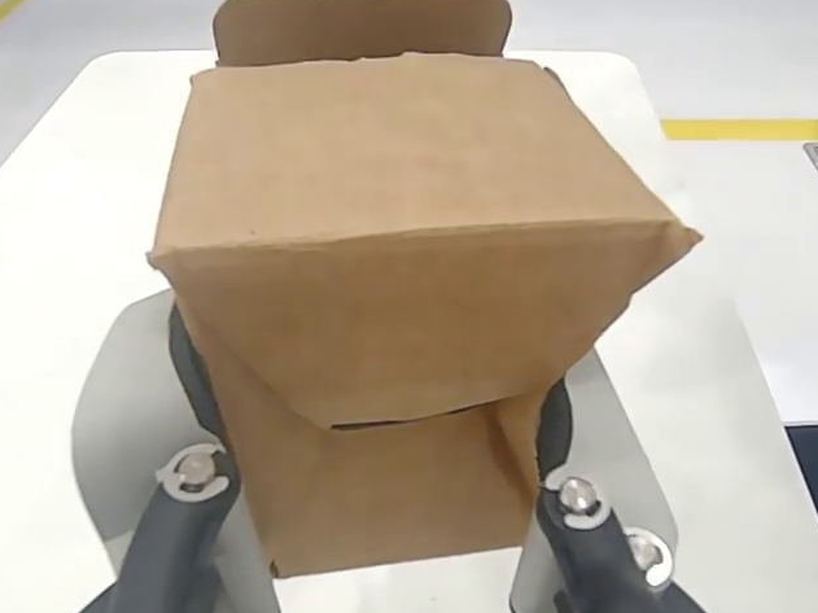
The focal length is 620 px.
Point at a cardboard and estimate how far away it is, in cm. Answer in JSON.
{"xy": [396, 239], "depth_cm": 8.3}
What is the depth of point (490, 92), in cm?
11.4
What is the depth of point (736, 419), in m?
0.354
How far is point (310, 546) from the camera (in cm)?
12.6
